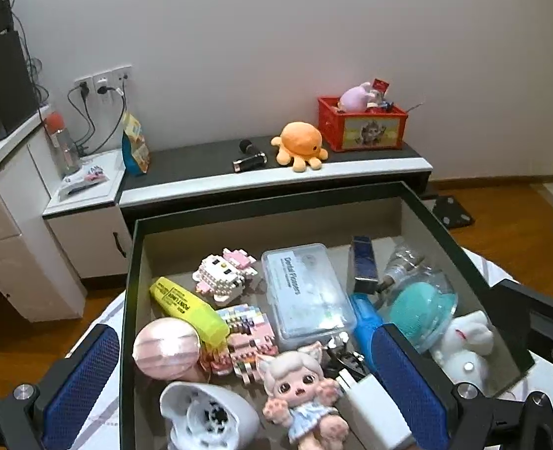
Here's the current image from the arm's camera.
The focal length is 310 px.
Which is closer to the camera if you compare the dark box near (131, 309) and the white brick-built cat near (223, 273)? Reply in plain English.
It looks like the dark box is nearer.
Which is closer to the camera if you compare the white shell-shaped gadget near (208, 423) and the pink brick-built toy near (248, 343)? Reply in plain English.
It looks like the white shell-shaped gadget is nearer.
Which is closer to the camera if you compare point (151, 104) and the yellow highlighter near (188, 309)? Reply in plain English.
It looks like the yellow highlighter near (188, 309) is nearer.
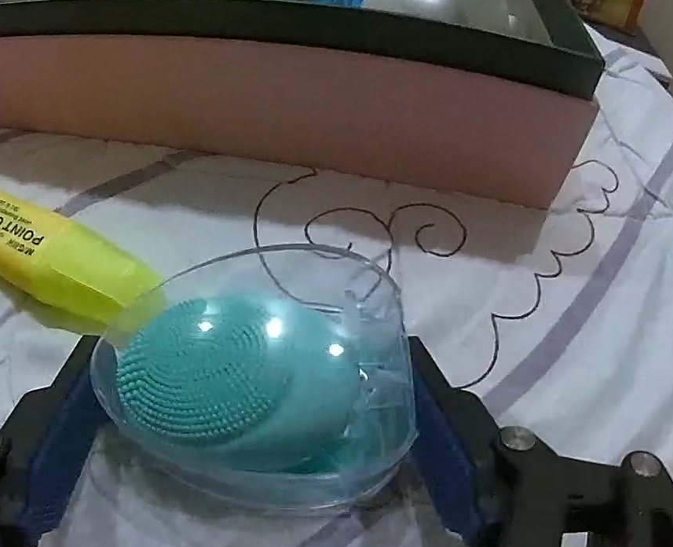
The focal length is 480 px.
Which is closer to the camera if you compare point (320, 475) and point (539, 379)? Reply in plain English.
It looks like point (320, 475) is nearer.
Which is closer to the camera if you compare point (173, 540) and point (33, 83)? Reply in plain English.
It looks like point (173, 540) is nearer.
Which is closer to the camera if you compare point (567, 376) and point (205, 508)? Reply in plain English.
It looks like point (205, 508) is nearer.
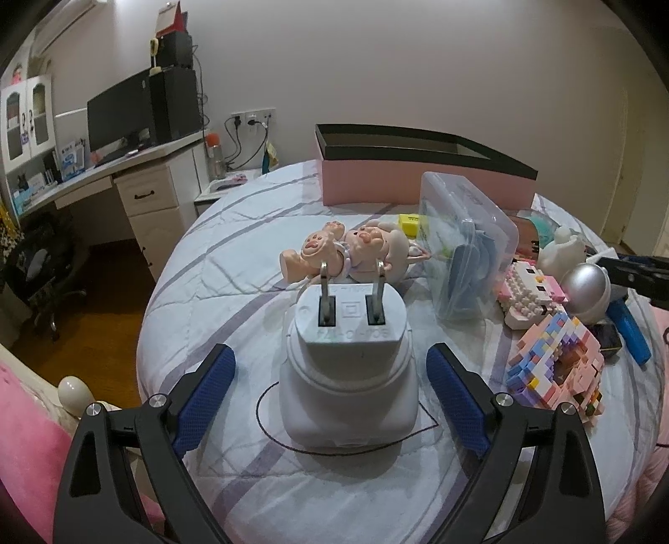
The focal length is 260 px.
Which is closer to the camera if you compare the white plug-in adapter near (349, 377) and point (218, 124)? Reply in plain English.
It looks like the white plug-in adapter near (349, 377) is nearer.
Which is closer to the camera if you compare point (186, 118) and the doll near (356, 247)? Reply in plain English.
It looks like the doll near (356, 247) is nearer.
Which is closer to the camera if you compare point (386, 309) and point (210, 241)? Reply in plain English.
It looks like point (386, 309) is nearer.
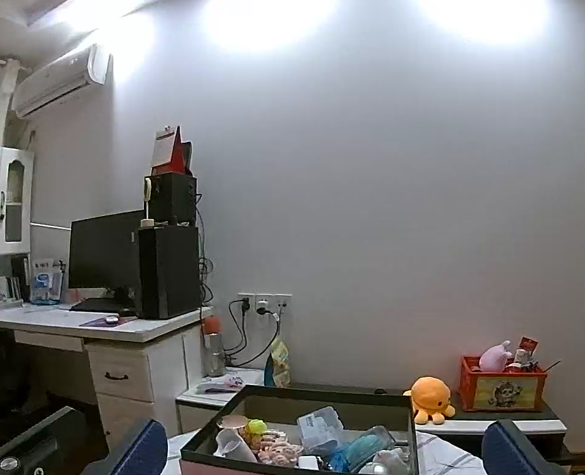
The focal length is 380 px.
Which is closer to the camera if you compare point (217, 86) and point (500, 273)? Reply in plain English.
It looks like point (500, 273) is nearer.
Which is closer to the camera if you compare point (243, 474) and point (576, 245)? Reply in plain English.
It looks like point (243, 474) is nearer.
